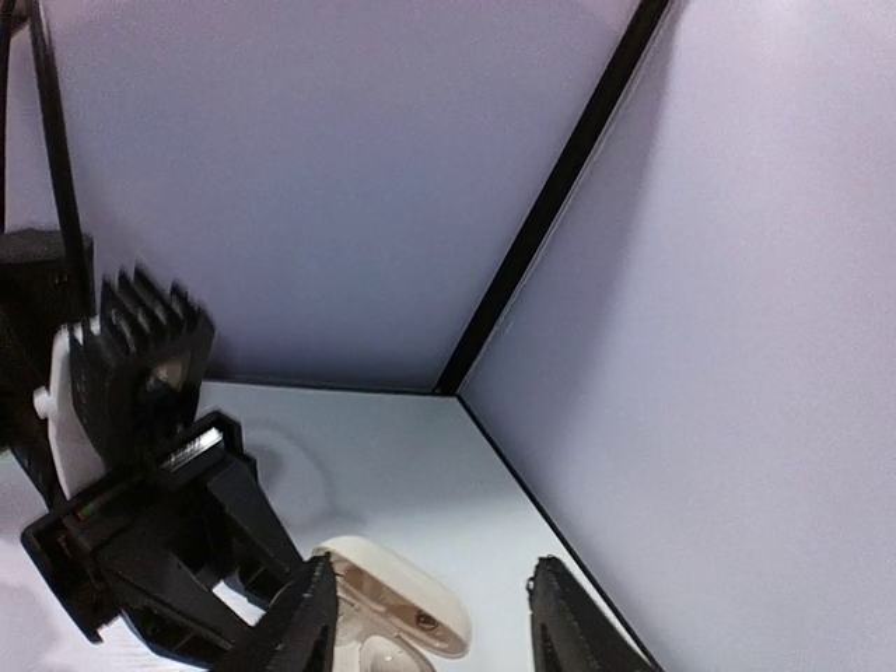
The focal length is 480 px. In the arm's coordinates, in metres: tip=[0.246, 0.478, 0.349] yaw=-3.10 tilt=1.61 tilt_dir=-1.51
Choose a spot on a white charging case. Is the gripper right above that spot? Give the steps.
White charging case: at (389, 598)
Where the gripper would land: (369, 657)
Error right in the image ≈ 0.001 m
Error up in the image ≈ 0.016 m
Image right, in the arm's axes = (cos(yaw), sin(yaw)) = (cos(-3.10), sin(-3.10)) = (-0.999, -0.042)
Image up, in the arm's axes = (-sin(yaw), cos(yaw)) = (0.042, -0.999)
Move = error right * image right + error up * image up = 0.001 * (-0.999, -0.042) + 0.016 * (0.042, -0.999) = (0.000, -0.016) m
Target = tip + move = (0.246, 0.478) + (0.000, -0.016) = (0.246, 0.462) m
Length of the move = sqrt(0.000^2 + (-0.016)^2) = 0.016 m
Lined up (within 0.02 m)? 0.016 < 0.02, so yes
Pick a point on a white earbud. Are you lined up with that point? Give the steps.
White earbud: at (381, 654)
Where the gripper would land: (369, 657)
Error right in the image ≈ 0.003 m
Error up in the image ≈ 0.002 m
Image right, in the arm's axes = (cos(yaw), sin(yaw)) = (cos(-3.10), sin(-3.10)) = (-0.999, -0.042)
Image up, in the arm's axes = (-sin(yaw), cos(yaw)) = (0.042, -0.999)
Move = error right * image right + error up * image up = 0.003 * (-0.999, -0.042) + 0.002 * (0.042, -0.999) = (-0.003, -0.002) m
Target = tip + move = (0.246, 0.478) + (-0.003, -0.002) = (0.243, 0.476) m
Length of the move = sqrt((-0.003)^2 + (-0.002)^2) = 0.004 m
Lined up (within 0.02 m)? 0.004 < 0.02, so yes
